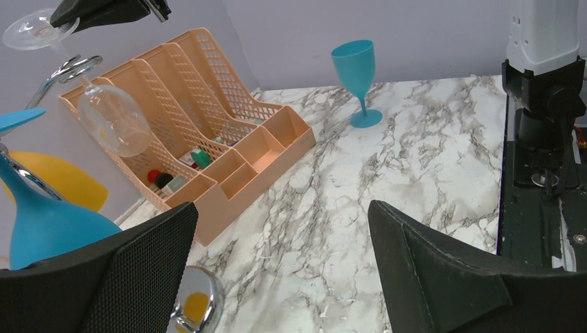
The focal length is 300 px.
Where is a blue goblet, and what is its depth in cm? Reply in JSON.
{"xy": [353, 55], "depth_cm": 56.1}
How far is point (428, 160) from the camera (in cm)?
52.6
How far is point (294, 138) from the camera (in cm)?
70.9
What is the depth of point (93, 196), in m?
0.40
